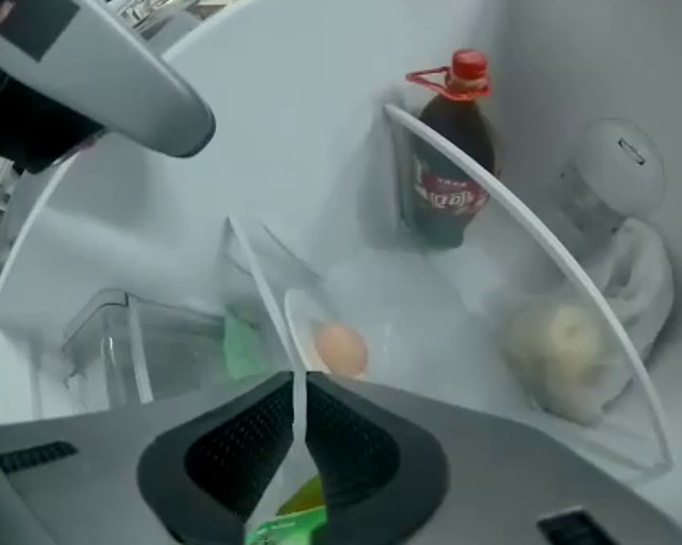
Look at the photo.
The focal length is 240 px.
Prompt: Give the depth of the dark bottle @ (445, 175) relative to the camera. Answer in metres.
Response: About 0.240 metres from the camera.

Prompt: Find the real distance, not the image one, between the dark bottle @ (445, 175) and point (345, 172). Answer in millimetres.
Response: Straight line: 111 millimetres.

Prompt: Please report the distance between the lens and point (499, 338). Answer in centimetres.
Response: Maybe 36.8 centimetres.

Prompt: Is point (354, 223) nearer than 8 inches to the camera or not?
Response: no

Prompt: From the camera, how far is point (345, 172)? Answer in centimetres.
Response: Roughly 27.5 centimetres from the viewpoint.

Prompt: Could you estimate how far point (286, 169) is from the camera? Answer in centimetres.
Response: That's 22.6 centimetres.

